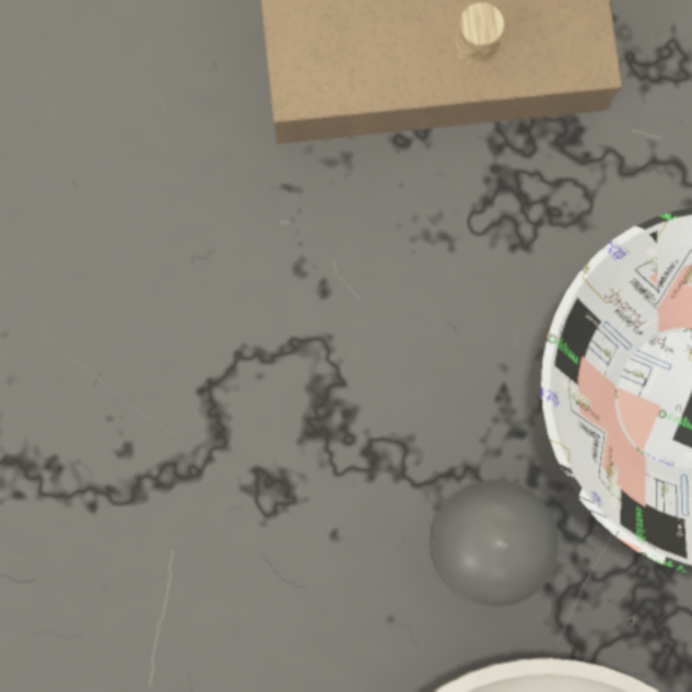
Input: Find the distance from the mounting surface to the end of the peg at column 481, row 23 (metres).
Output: Approx. 0.020 m
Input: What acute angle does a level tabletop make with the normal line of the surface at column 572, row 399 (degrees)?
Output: Approx. 34°
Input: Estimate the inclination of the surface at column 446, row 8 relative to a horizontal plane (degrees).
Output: Approx. 0°
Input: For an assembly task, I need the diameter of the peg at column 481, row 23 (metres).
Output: Approx. 0.015 m
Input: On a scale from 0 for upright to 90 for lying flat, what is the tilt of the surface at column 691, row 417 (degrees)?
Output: Approx. 90°
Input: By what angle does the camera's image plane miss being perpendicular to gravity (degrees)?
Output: Approx. 7°
